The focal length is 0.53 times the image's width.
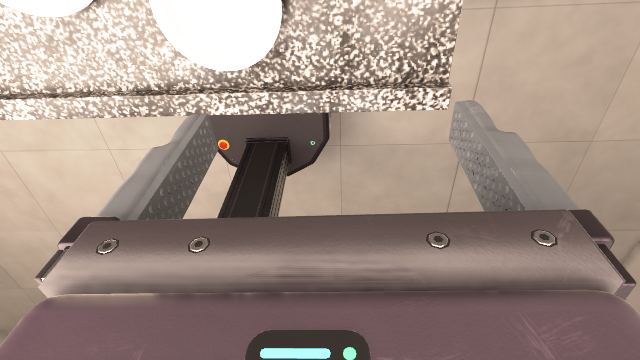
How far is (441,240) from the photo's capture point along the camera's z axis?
0.070 m

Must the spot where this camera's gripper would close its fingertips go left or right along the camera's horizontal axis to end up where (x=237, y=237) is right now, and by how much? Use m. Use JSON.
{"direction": "left", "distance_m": 0.023}

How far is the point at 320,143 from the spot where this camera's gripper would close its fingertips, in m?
1.262

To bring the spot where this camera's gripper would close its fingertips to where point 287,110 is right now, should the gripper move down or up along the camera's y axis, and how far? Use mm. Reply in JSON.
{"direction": "up", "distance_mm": 93}

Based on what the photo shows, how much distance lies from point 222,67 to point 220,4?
8.9cm

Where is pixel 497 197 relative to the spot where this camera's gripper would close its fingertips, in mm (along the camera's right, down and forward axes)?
(53, 31, -50)

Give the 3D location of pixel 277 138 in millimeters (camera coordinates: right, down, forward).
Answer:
(-173, -169, 1404)

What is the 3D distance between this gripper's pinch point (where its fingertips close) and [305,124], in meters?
1.224

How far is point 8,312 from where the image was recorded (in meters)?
2.805

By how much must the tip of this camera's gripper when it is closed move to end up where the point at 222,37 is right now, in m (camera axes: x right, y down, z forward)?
(-0.154, -0.194, 0.369)

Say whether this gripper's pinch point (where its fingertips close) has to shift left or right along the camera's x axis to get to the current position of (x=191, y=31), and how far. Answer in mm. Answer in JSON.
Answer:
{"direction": "left", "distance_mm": 198}

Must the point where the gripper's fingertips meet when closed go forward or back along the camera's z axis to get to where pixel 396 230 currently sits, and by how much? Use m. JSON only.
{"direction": "back", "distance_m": 0.088}

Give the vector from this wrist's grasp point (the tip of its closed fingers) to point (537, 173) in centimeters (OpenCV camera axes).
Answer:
(6.2, 2.3, -5.6)

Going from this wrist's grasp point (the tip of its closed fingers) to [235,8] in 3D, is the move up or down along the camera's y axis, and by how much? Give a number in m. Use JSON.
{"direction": "up", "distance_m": 0.228}

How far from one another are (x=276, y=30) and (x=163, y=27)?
0.161 metres

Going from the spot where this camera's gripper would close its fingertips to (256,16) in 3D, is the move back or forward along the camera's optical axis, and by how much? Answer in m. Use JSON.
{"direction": "forward", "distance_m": 0.349}

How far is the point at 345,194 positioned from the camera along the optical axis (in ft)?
6.273

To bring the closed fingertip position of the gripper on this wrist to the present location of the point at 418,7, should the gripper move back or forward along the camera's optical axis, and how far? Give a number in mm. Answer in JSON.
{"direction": "forward", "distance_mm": 344}

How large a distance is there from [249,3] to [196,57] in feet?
0.366

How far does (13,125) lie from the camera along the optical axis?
1732 millimetres
